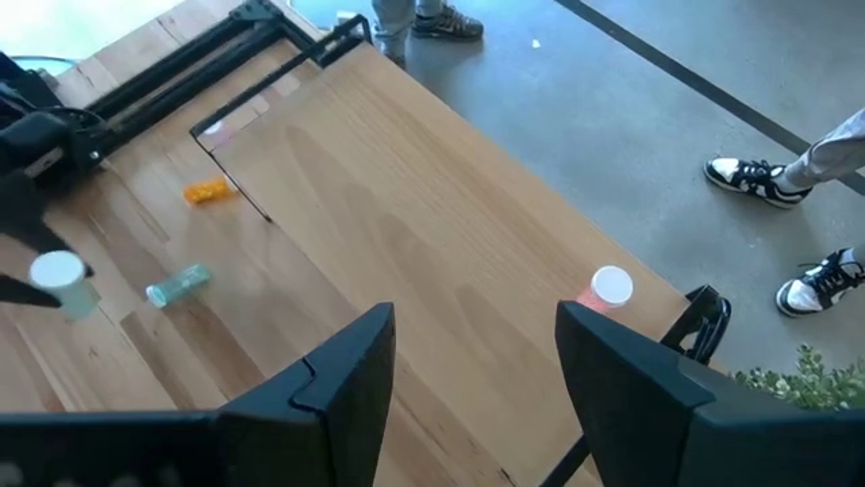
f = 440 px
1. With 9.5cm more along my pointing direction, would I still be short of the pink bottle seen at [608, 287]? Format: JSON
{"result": true}
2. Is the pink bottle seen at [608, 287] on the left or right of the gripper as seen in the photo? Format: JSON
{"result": "right"}
